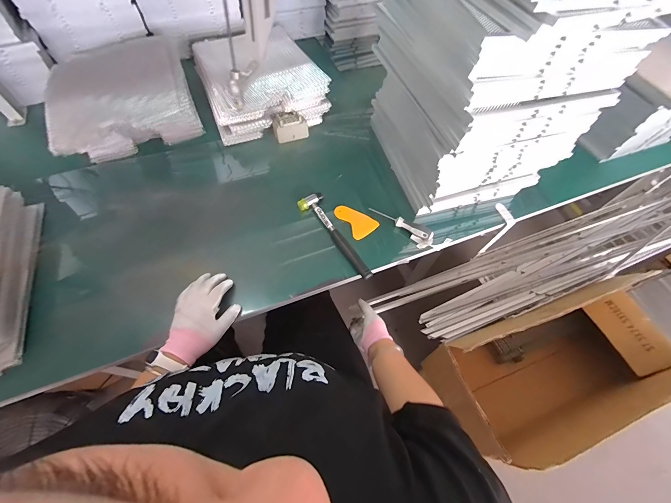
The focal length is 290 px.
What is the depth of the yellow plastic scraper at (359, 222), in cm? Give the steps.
Opposite edges: (340, 205), (366, 236)
True span across the view ≈ 9.6 cm
Span in the image = sqrt((366 - 340)^2 + (236 - 205)^2) = 40 px
Distance = focal length * true span / span in the image = 290 * 9.6 / 40 = 69.6 cm
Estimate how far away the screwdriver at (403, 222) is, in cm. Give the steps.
Opposite edges: (369, 207), (429, 237)
True span across the view ≈ 15.2 cm
Span in the image = sqrt((429 - 369)^2 + (237 - 207)^2) = 67 px
Distance = focal length * true span / span in the image = 290 * 15.2 / 67 = 65.8 cm
